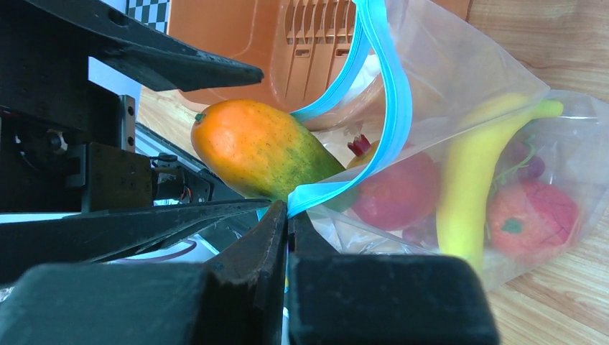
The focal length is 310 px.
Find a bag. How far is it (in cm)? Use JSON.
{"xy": [506, 229], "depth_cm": 26.1}
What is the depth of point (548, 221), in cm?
25.5
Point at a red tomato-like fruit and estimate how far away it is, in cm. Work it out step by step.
Location: (533, 213)
Edges: (518, 261), (543, 183)
Size in pixels = sqrt((543 - 518)^2 + (261 - 183)^2) = 82 px
True size: about 7.0 cm
Depth = focal length * true size / size in pixels = 310 * 7.0 / 82 = 26.5 cm
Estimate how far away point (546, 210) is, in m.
0.26
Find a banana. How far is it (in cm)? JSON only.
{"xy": [476, 146], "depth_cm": 21.8}
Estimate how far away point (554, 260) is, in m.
0.26
